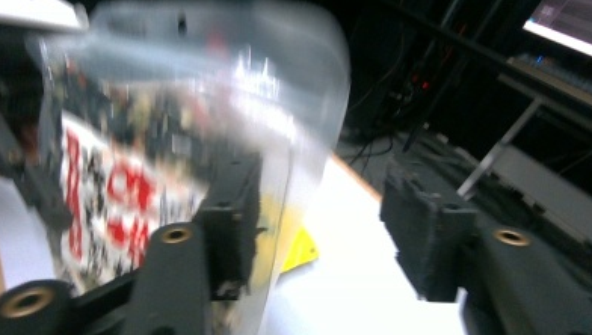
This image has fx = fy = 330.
[request] Report the depth value at the spot at (447, 322). Spell it out.
[reply] Forty-three centimetres
[request] camera distance: the spot at (138, 255) less than the spot at (573, 270)?
[reply] Yes
[request] From the camera, how far is the spot at (467, 133)? Spell it out.
[reply] Two hundred seven centimetres
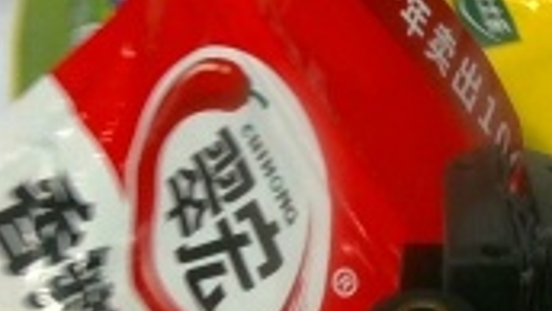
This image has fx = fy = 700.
[request] Report the depth value at the spot at (210, 14). Spell it out.
[reply] Eighteen centimetres
[request] camera distance: the spot at (113, 100) less than the spot at (248, 1)?
[reply] No
[request] From the camera, how far is the spot at (110, 245)? Spell it out.
[reply] Twenty centimetres
